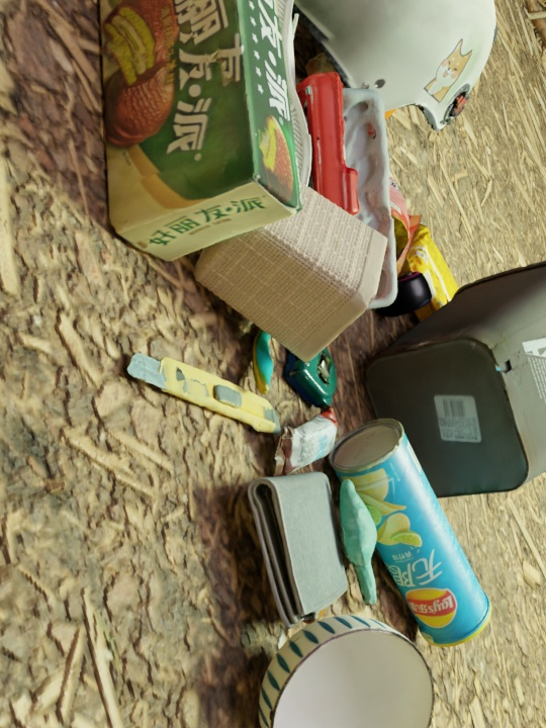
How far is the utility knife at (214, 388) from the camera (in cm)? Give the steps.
Opposite edges: (129, 359), (280, 423)
Actual size across the view ≈ 11.5 cm
Apparent size = sqrt((280 - 129)^2 + (423 - 359)^2) = 164 px
Focal length ≈ 930 px
Depth = focal length * actual size / apparent size = 930 * 11.5 / 164 = 65.2 cm
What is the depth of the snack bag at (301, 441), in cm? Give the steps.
Opposite edges: (274, 458), (337, 428)
Actual size across the view ≈ 5.5 cm
Apparent size = sqrt((337 - 274)^2 + (458 - 428)^2) = 70 px
Depth = focal length * actual size / apparent size = 930 * 5.5 / 70 = 73.1 cm
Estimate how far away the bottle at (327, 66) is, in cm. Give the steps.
Opposite edges: (310, 58), (387, 118)
Actual size across the view ≈ 10.6 cm
Apparent size = sqrt((387 - 310)^2 + (118 - 58)^2) = 98 px
Depth = focal length * actual size / apparent size = 930 * 10.6 / 98 = 100.6 cm
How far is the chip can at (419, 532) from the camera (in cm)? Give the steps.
Opposite edges: (357, 427), (464, 642)
Actual size across the view ≈ 21.2 cm
Apparent size = sqrt((464 - 357)^2 + (642 - 427)^2) = 240 px
Depth = focal length * actual size / apparent size = 930 * 21.2 / 240 = 82.2 cm
